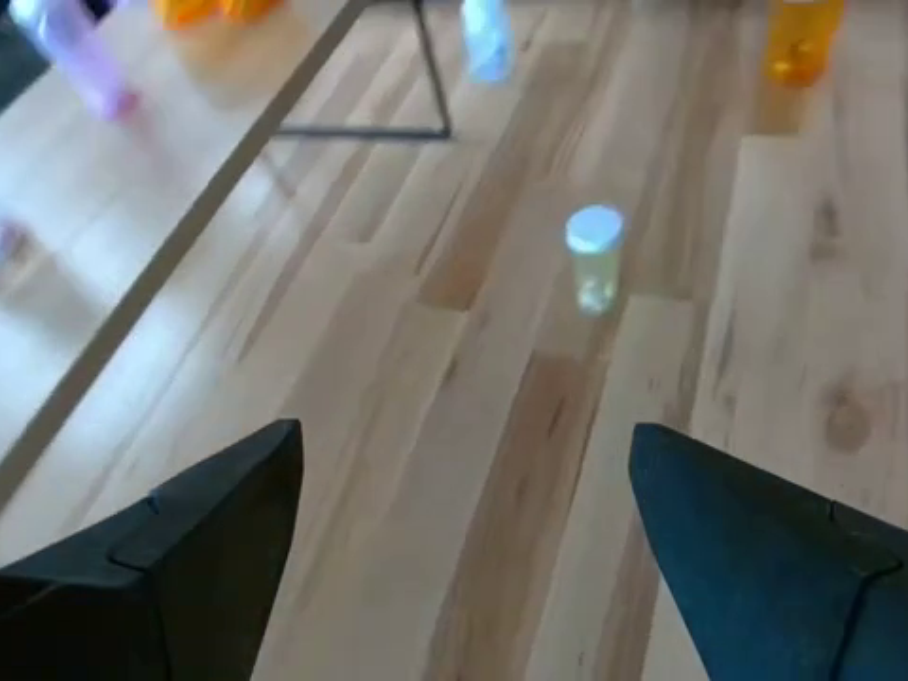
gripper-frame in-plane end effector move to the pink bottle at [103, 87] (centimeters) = left: 18, up: 7
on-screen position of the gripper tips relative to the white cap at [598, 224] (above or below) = below
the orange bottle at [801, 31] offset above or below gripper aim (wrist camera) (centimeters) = up: 11
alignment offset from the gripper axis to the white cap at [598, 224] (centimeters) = right: 8, up: 1
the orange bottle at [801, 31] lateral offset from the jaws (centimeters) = right: 23
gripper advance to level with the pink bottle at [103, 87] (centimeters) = 24
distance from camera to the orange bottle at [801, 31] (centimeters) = 39
